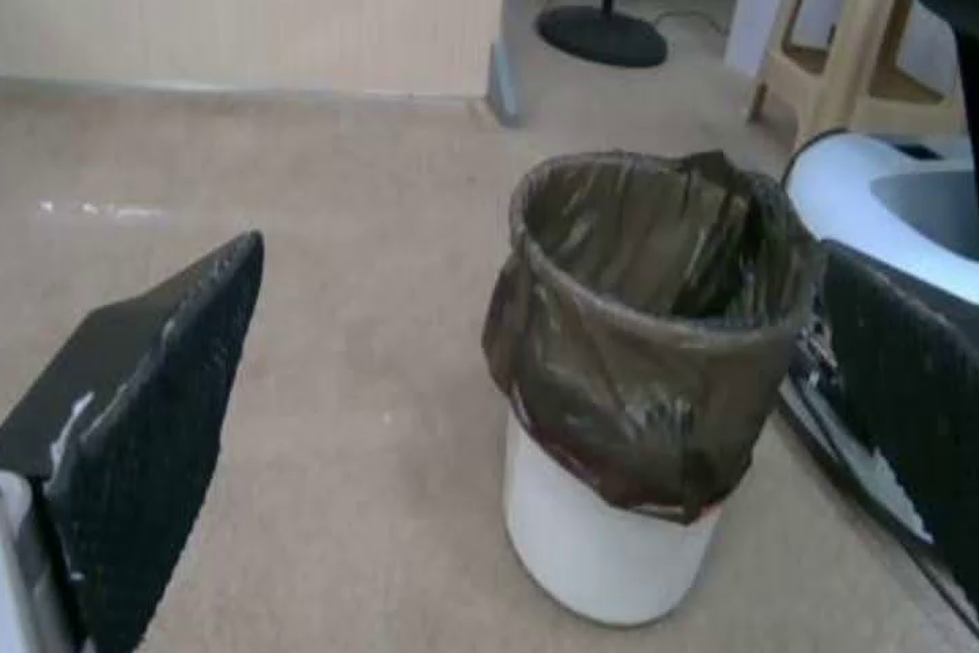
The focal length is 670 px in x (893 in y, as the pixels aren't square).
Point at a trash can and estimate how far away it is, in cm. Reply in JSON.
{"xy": [668, 415], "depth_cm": 45.8}
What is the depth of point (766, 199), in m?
0.573
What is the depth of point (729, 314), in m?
0.616
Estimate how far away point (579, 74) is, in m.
1.782
